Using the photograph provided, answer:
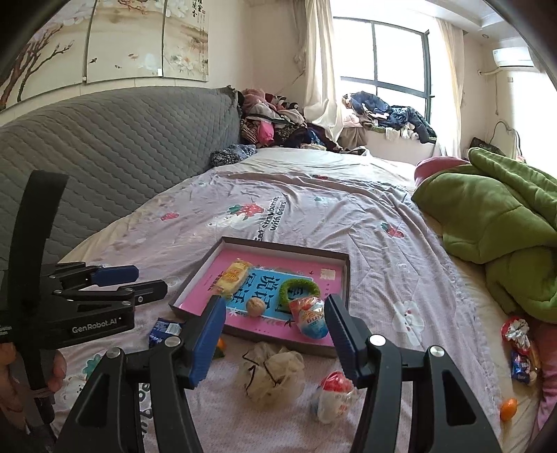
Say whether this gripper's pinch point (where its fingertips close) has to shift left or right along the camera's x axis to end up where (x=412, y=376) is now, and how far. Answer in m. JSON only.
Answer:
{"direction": "right", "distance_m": 0.053}

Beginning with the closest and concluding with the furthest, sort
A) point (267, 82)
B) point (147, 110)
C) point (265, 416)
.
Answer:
point (265, 416)
point (147, 110)
point (267, 82)

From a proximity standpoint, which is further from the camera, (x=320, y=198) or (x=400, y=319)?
(x=320, y=198)

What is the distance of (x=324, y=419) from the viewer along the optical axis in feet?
0.60

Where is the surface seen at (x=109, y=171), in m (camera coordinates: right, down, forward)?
(-0.672, -0.288, 0.627)

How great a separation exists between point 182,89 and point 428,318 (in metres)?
1.60

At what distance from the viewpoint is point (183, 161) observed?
1054 millimetres

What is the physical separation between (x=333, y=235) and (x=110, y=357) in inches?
20.94

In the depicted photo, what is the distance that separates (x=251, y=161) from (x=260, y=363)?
1201 mm

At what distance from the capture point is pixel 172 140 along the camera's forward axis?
95.8 cm

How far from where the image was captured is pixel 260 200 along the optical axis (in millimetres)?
718

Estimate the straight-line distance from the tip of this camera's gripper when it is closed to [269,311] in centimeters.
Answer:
24.1

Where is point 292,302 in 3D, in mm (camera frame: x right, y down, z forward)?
(26, 94, 330)

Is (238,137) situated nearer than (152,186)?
No

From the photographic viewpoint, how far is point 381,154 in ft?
7.58

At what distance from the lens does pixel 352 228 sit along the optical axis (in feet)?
1.83

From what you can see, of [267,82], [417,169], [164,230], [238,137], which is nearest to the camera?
[164,230]

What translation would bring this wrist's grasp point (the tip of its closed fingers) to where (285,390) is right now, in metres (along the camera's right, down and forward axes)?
(0.010, 0.140, 0.084)

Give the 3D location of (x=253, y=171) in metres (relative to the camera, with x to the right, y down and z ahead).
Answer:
(-0.121, -0.376, 1.065)

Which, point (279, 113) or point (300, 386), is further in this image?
point (279, 113)

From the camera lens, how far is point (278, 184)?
836 millimetres

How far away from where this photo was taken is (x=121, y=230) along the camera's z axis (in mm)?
598

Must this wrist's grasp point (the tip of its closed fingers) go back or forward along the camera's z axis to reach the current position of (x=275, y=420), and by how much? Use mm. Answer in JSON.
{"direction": "forward", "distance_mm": 68}

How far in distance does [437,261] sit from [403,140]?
8.191 feet

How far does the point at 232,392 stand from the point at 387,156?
285.4cm

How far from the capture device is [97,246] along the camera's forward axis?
51.0cm

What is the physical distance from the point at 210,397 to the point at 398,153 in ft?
9.62
